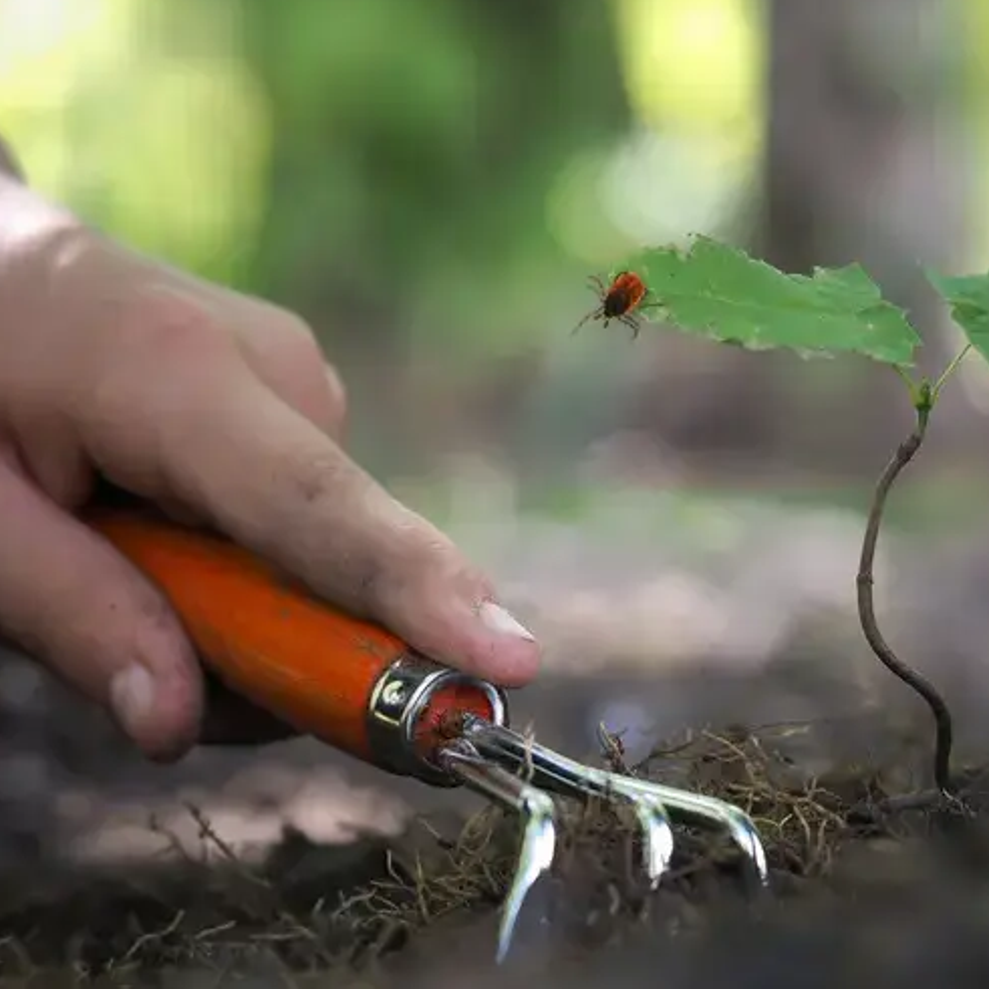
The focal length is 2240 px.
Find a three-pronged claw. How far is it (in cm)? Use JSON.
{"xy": [560, 774], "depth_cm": 35.2}
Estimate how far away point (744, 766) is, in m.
0.375
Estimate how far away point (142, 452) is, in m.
0.441
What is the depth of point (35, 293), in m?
0.455
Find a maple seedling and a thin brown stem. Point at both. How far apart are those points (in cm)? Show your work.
Maple seedling: at (881, 333), depth ~ 34.5 cm
Thin brown stem: at (867, 601), depth ~ 36.0 cm
Offset across the image ~ 4.2 cm
Depth offset = 36.0 - 34.5 = 1.5 cm
Total distance = sqrt(offset across the image**2 + depth offset**2) = sqrt(4.2**2 + 1.5**2) = 4.5 cm
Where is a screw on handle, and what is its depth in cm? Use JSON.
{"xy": [299, 647], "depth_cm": 40.0}
